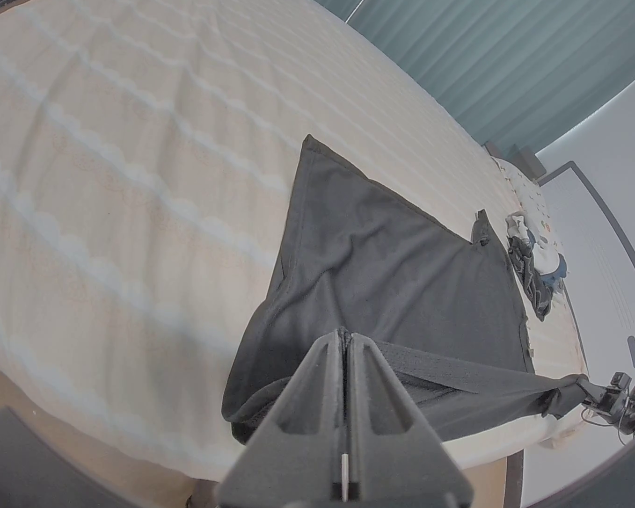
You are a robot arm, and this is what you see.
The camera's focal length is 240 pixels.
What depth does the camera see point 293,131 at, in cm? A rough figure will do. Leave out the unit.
29
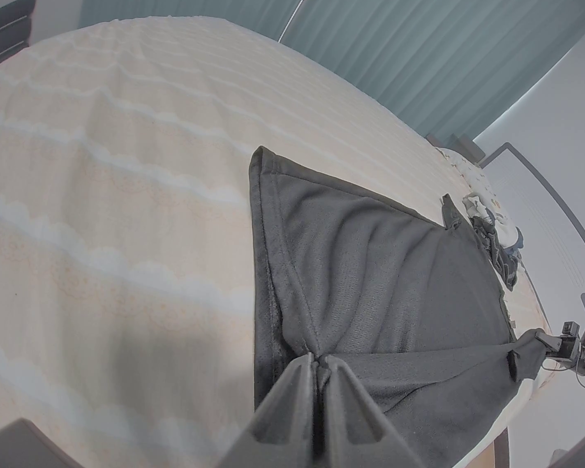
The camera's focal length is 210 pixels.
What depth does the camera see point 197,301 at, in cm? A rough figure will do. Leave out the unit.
11
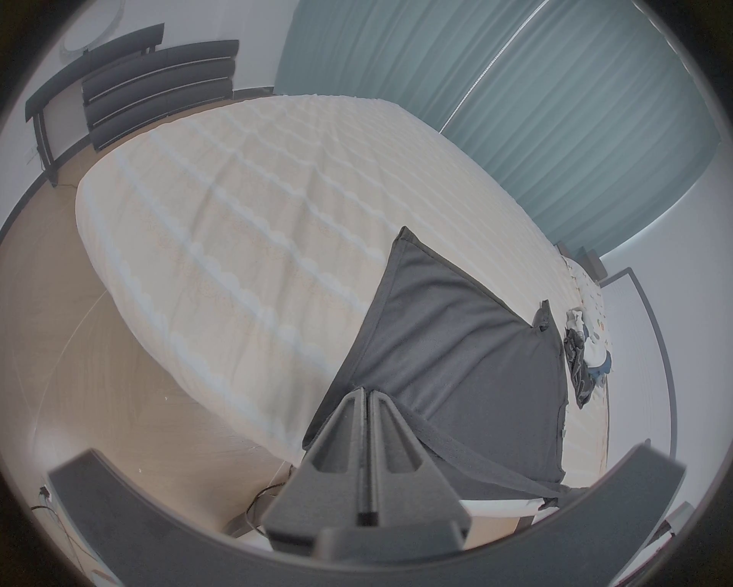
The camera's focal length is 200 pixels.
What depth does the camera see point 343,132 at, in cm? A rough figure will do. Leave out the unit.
42
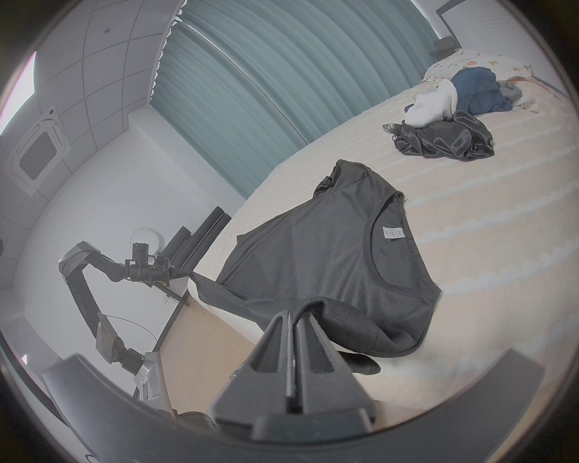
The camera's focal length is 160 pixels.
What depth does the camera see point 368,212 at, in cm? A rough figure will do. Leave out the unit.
27
